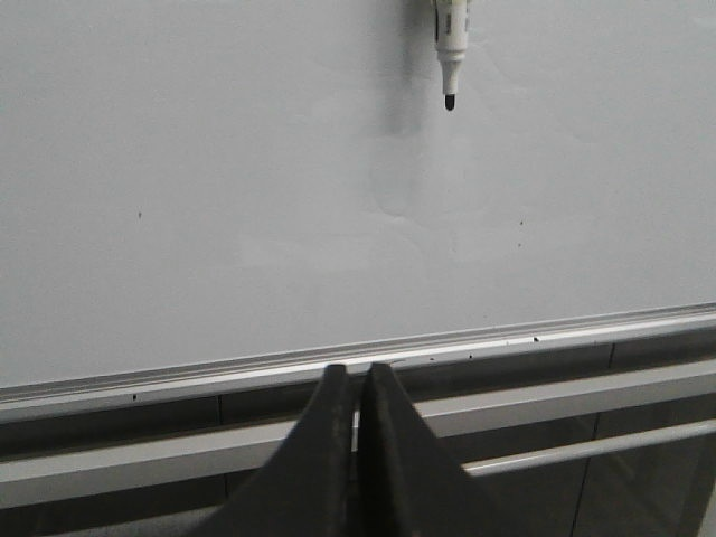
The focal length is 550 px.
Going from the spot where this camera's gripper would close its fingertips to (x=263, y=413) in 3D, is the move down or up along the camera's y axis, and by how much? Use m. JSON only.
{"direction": "down", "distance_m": 0.066}

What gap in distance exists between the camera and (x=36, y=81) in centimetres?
23.3

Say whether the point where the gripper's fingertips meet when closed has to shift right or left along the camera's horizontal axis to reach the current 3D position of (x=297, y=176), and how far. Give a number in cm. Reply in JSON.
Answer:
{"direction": "left", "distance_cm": 3.0}

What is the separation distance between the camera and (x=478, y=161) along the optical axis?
0.29 metres

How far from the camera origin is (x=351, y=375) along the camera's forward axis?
0.10 metres

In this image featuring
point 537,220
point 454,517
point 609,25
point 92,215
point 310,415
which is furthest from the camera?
point 537,220

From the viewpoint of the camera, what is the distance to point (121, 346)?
11.28 inches

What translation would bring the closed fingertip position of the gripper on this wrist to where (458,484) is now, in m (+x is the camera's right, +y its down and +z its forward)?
(0.013, -0.002, -0.045)

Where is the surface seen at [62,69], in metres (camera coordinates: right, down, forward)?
(-0.124, -0.074, 0.233)

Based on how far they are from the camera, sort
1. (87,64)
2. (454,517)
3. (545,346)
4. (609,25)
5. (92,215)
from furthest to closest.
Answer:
(545,346) → (609,25) → (92,215) → (87,64) → (454,517)

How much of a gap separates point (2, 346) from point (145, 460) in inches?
3.84

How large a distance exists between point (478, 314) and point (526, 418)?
93 millimetres

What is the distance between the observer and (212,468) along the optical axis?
0.33m

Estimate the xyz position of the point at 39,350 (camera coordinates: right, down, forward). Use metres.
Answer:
(-0.159, 0.052, 0.277)

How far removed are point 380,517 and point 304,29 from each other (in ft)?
0.73

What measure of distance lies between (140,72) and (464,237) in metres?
0.18

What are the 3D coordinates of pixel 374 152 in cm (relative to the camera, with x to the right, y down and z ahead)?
(0.8, -4.7, 27.8)

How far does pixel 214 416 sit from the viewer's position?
321 millimetres

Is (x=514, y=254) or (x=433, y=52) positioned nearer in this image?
(x=433, y=52)

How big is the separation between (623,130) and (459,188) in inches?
3.88

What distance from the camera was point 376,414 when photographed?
0.293ft

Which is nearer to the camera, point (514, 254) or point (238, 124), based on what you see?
point (238, 124)

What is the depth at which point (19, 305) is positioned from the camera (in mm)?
266

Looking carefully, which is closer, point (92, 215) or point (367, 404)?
point (367, 404)

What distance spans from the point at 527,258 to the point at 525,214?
2.8 centimetres

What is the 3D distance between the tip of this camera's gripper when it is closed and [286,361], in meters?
0.20

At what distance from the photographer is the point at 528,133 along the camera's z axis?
0.29 metres
